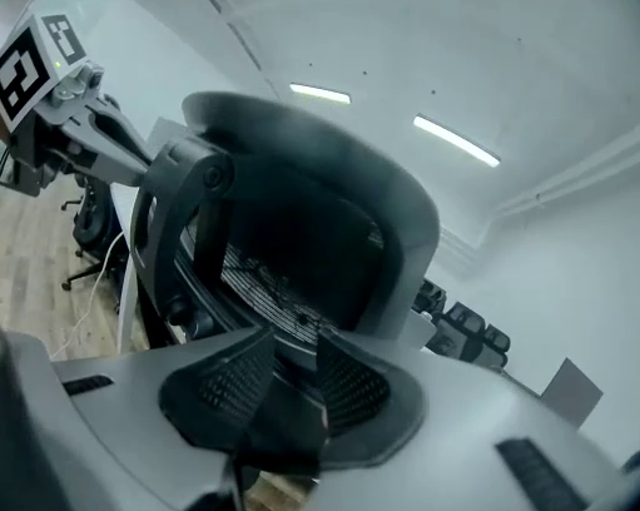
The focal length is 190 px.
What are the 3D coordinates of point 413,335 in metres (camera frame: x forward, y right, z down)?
(0.743, 0.397, 0.338)

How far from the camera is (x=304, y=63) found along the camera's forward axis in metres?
2.396

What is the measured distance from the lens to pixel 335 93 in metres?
2.220

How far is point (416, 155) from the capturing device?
3.219m

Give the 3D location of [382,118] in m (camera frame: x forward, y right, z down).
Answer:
(2.904, 1.206, -2.483)

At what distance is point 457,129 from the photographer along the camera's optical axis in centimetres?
216.3

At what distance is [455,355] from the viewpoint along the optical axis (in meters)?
1.343

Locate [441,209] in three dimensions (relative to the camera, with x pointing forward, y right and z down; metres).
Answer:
(3.036, 2.176, -0.772)

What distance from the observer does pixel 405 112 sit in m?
2.481

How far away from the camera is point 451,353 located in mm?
1354

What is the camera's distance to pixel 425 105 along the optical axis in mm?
2137

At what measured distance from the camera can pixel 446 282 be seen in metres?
3.313
